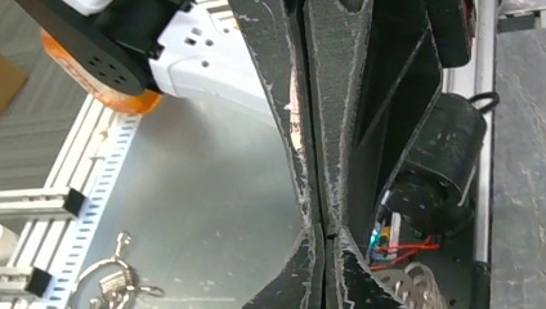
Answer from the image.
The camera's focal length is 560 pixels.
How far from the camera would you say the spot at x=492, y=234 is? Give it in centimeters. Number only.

47.9

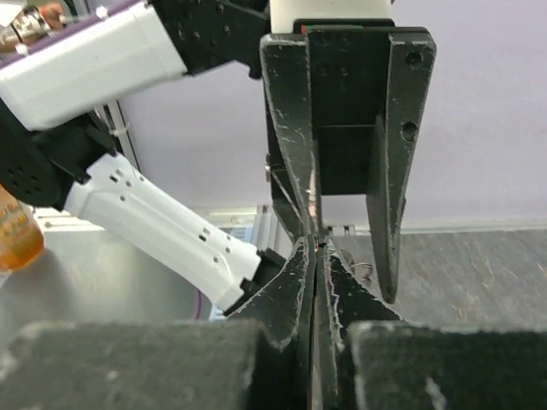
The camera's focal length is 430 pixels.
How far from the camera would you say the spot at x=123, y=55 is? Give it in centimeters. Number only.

32.4

